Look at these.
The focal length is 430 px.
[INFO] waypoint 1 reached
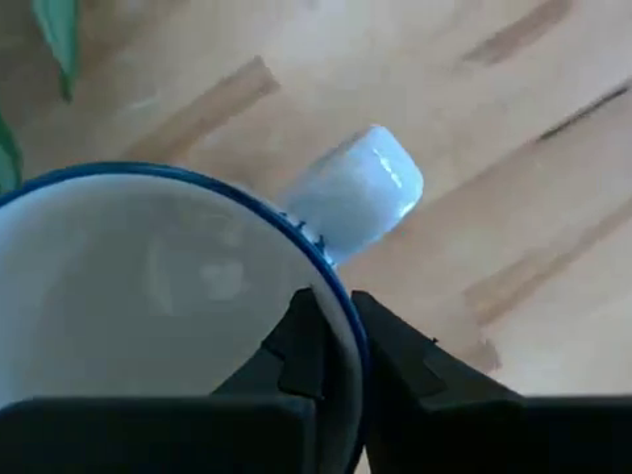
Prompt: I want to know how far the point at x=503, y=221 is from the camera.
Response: 7.3 in

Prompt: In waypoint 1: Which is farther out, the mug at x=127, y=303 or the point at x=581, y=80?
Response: The point at x=581, y=80

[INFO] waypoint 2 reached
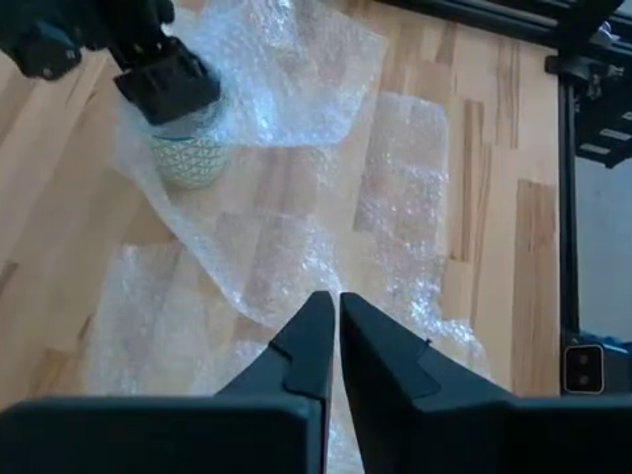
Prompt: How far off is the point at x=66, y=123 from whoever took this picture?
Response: 17.1 in

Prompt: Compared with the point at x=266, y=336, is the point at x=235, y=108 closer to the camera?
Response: No

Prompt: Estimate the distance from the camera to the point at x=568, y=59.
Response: 22.2 in

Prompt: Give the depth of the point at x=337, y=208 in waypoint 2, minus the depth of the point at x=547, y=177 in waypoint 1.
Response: 10.4 in

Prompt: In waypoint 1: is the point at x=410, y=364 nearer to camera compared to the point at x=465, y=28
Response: Yes

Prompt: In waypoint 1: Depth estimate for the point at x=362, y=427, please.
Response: 3.0 in

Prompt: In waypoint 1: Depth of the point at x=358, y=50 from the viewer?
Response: 6.5 in

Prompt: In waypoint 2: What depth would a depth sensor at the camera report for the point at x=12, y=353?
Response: 13.9 in

